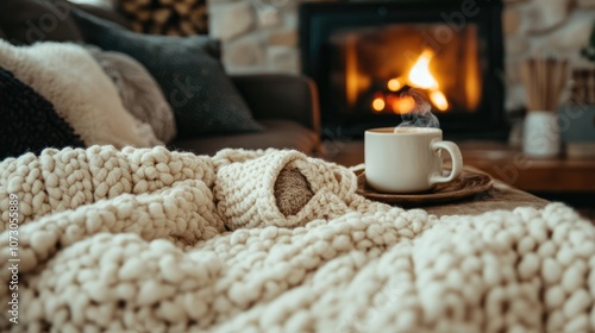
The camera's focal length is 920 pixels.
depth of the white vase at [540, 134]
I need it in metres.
2.11 m, roughly.
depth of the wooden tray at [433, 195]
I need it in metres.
1.13 m, roughly.
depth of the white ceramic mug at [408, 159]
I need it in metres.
1.14 m, roughly.
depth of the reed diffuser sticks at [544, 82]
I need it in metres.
2.08 m, roughly.
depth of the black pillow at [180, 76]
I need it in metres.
1.67 m, roughly.
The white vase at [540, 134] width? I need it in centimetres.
Probably around 8 cm.
